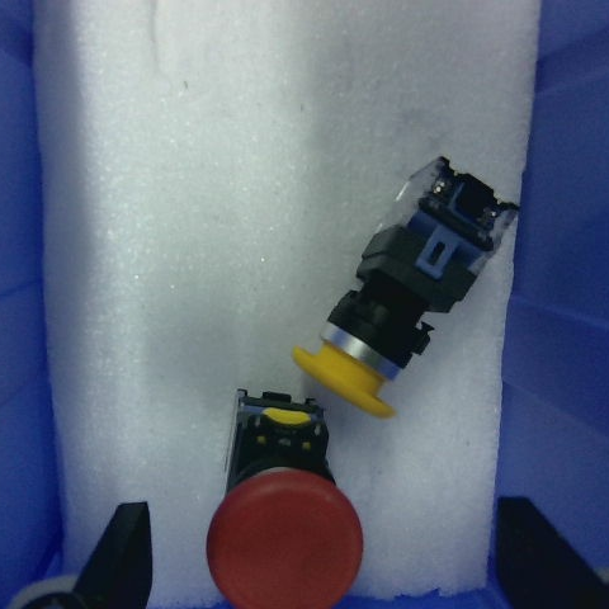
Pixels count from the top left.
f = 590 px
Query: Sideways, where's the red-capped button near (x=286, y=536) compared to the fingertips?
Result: 0.9 cm left
